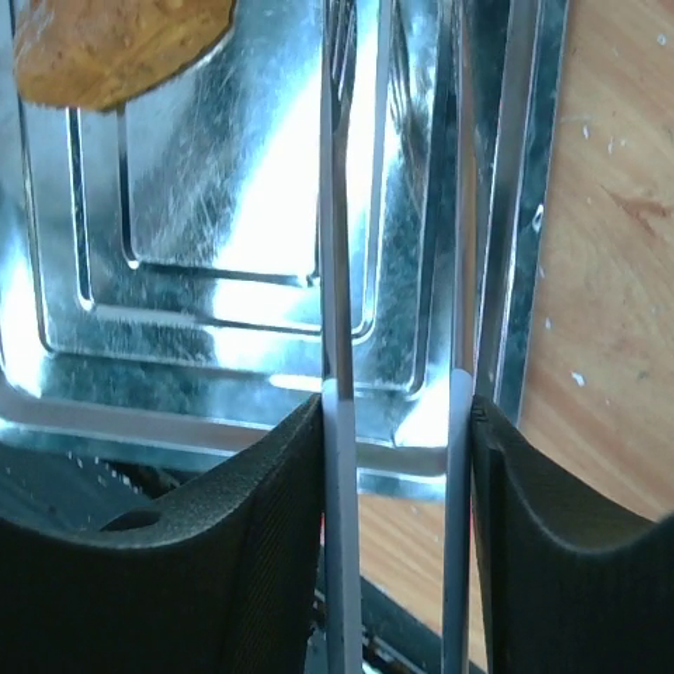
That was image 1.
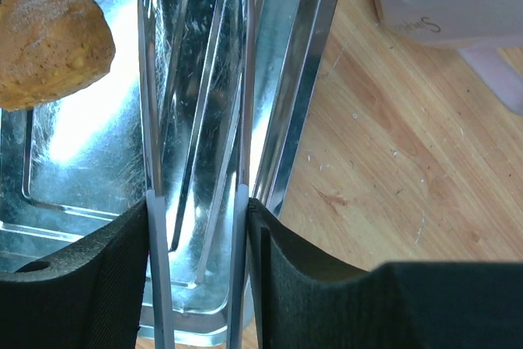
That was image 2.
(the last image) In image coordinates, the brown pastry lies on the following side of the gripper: left.
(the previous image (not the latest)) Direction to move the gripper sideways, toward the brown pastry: left.
